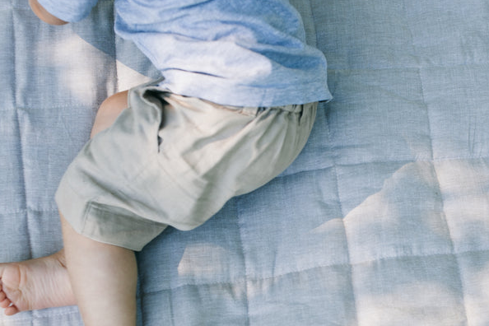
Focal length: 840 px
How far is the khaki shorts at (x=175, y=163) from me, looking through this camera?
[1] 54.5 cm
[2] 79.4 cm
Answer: 2
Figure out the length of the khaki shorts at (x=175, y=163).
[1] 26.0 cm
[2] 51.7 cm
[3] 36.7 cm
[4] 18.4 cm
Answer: 1
